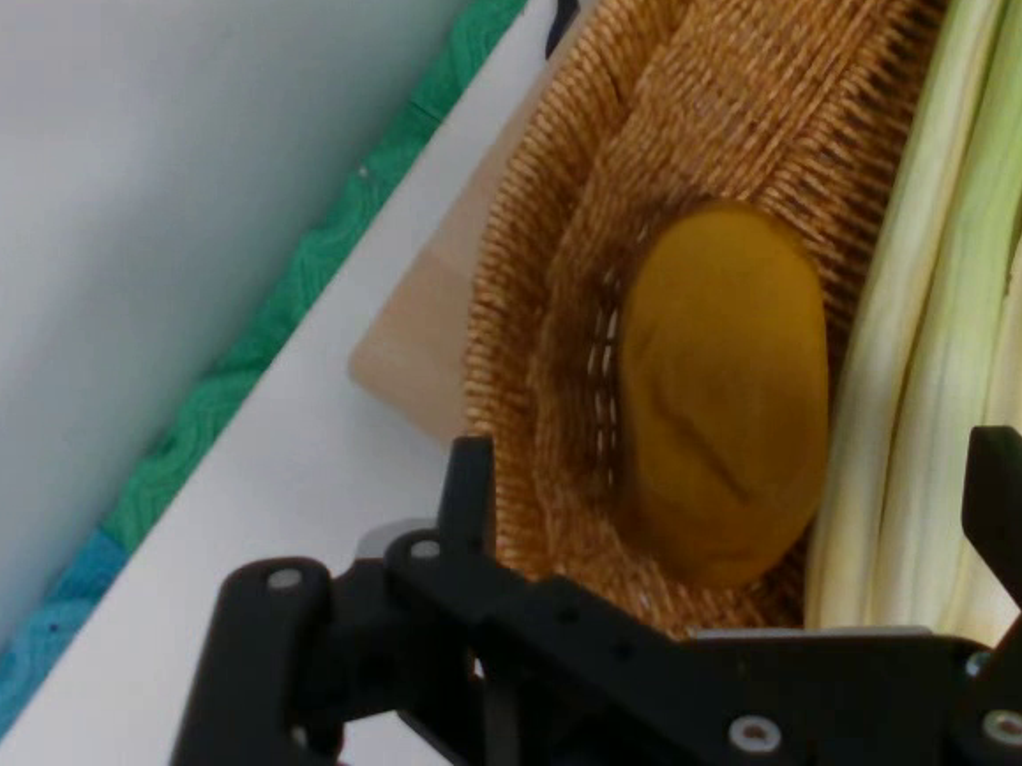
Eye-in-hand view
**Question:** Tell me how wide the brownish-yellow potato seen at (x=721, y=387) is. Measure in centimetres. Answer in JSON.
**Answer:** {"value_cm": 4.6}

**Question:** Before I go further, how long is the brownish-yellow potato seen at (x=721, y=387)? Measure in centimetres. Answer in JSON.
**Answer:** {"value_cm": 9.1}

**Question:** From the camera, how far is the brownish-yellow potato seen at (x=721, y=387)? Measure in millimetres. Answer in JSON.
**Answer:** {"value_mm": 237}

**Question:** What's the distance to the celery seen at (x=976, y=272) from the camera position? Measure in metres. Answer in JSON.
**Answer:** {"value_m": 0.246}

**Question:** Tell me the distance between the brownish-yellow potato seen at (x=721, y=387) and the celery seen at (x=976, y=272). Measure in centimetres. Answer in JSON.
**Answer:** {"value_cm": 6.5}

